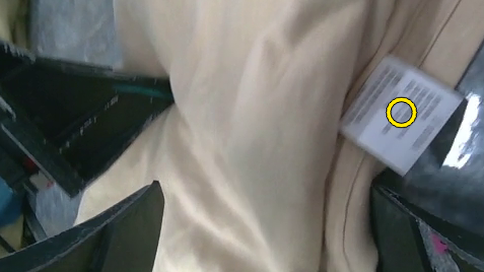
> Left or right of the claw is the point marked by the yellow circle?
Right.
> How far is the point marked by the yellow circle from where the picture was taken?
13.1cm.
